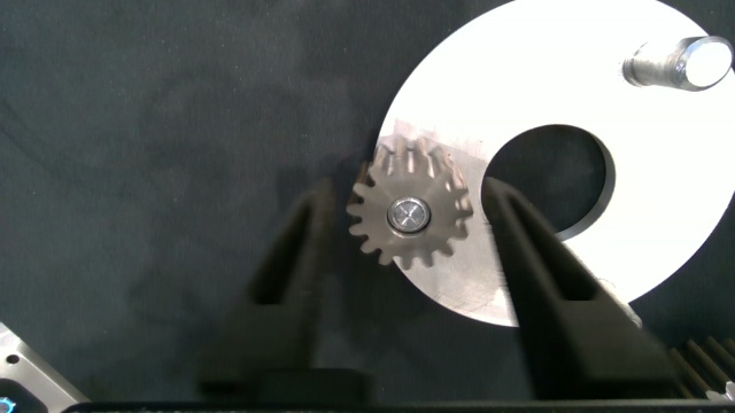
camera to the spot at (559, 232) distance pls Around 16.1 centimeters
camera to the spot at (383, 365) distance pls Around 20.1 centimeters
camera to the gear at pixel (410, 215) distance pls Around 11.9 centimeters
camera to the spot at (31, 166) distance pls Around 17.1 centimeters
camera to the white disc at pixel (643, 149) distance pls Around 14.0 centimeters
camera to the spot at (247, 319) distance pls Around 7.4 centimeters
